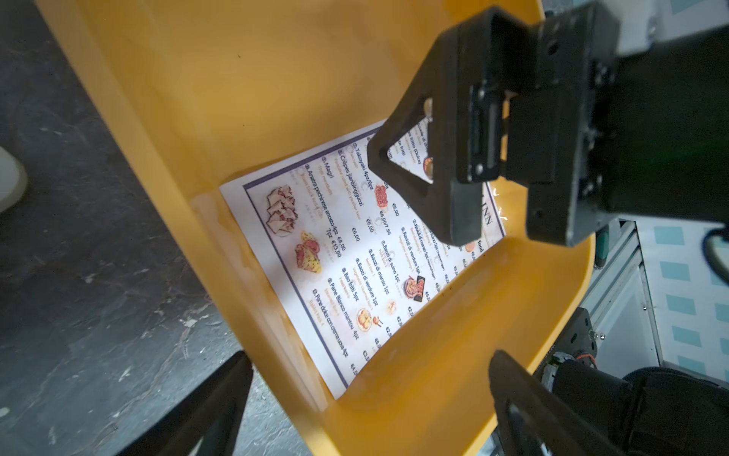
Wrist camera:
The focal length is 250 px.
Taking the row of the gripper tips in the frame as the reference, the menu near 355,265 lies above it.
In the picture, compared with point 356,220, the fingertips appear lower.
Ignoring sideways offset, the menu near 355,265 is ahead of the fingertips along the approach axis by 0.09 m.
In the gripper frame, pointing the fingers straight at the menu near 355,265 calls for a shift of 0.01 m to the left and 0.02 m down.
